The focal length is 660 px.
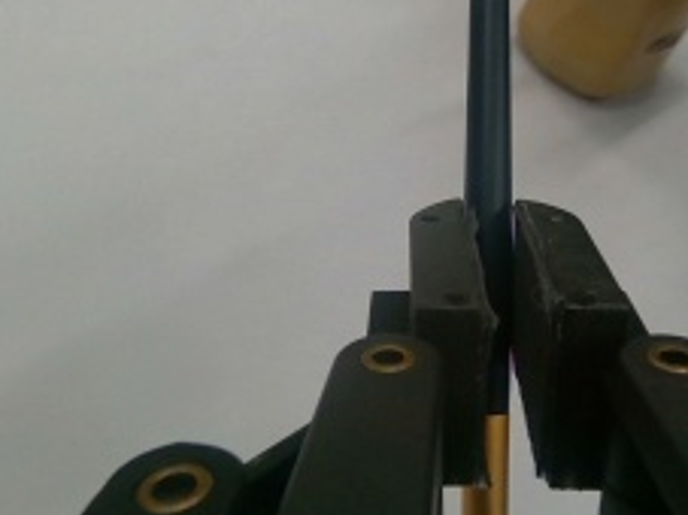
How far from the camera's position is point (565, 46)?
28.2 centimetres

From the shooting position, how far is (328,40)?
0.292 metres

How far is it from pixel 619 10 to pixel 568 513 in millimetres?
200

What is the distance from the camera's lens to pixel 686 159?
0.284 m

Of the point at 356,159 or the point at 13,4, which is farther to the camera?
the point at 13,4

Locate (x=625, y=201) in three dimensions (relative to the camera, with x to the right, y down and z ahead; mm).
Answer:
(118, -23, 263)

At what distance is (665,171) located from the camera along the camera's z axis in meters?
0.277

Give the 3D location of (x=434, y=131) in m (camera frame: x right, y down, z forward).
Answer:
(0.038, -0.052, 0.269)

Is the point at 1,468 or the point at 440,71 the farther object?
the point at 440,71

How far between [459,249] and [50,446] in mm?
138

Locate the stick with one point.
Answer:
[489, 71]

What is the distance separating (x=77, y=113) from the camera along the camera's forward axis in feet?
0.812

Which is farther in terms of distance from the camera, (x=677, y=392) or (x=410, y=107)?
(x=410, y=107)

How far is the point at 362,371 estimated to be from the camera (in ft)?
0.239

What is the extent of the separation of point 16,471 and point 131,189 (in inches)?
3.76

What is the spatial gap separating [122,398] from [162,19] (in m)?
0.167

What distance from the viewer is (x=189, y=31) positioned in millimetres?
281

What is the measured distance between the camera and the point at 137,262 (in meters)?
0.216
